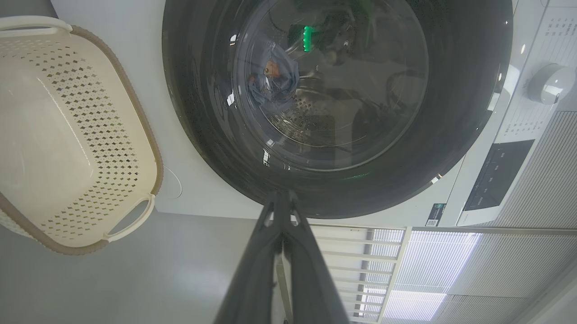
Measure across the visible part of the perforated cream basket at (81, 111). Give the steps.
Real size ≈ 30.5 cm
Opposite edges: (81, 28), (81, 254)
Size in the image = 254 − 28 = 226 px
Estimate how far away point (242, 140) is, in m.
0.381
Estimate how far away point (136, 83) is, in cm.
37.9
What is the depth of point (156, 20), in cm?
32.1
